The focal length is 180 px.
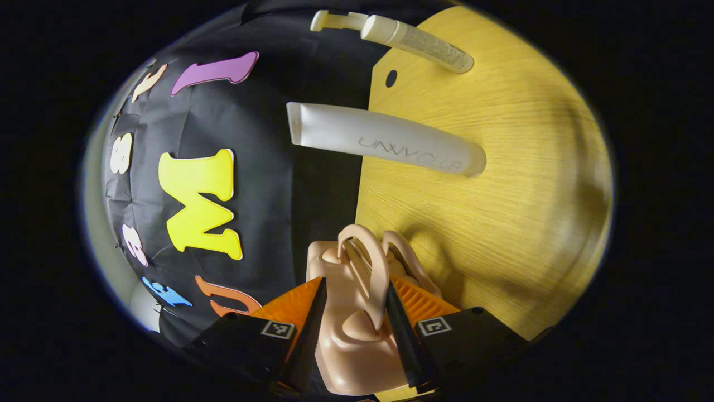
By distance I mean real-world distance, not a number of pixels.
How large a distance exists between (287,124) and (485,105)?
400mm

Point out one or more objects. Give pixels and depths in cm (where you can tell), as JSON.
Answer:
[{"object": "white pump bottle", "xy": [412, 42]}, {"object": "wooden table", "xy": [502, 195]}, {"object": "white tube", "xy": [391, 142], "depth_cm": 10.2}, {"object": "small peach suitcase", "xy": [351, 334]}]

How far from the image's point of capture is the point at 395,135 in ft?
0.33

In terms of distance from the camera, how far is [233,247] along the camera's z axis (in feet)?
1.32

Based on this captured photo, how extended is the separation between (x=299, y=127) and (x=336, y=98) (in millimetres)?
385

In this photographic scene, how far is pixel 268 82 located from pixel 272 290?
68.9 centimetres

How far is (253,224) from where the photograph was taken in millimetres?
404

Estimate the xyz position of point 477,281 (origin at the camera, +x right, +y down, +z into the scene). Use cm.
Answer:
(12.3, 8.9, 13.1)

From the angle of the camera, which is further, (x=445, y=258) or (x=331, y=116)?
(x=445, y=258)

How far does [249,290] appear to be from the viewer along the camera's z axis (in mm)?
444

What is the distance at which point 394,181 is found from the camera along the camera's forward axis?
0.30m

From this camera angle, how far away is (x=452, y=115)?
17.2 centimetres

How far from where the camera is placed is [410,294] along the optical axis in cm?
9.7

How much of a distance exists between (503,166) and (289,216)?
0.43m

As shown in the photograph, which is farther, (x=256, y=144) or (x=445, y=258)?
(x=256, y=144)

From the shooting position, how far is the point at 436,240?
0.651 ft

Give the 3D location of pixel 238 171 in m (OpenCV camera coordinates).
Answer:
(-0.293, -0.090, 0.364)
